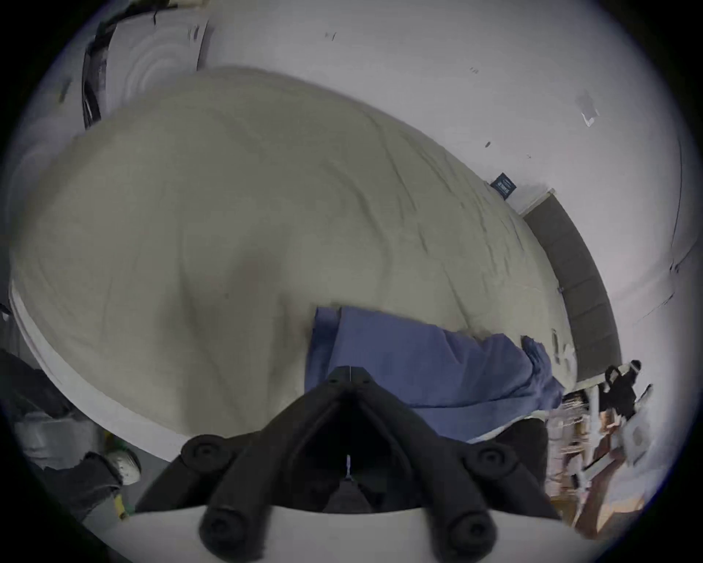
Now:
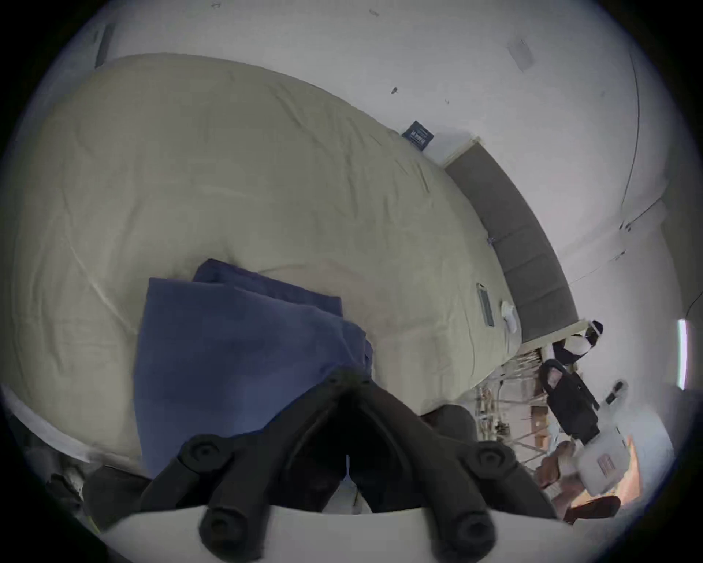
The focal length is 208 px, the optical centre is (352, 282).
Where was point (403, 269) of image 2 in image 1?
[521, 318]
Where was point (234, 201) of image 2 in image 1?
[455, 266]
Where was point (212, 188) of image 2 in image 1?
[441, 253]
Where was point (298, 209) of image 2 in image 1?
[479, 274]
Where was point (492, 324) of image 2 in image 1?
[558, 363]
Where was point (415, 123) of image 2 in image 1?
[502, 175]
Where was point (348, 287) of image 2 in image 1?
[504, 329]
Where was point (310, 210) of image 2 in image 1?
[484, 275]
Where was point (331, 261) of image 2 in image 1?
[497, 312]
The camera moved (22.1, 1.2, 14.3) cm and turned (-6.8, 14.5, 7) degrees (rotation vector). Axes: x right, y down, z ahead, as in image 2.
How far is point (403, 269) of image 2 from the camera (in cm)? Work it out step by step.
Same point in image 1: (521, 318)
Lens distortion: too large to triangulate
Depth by eye ≈ 35.3 cm
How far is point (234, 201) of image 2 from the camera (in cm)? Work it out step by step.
Same point in image 1: (455, 266)
Lens distortion: too large to triangulate
Depth by eye ≈ 20.9 cm
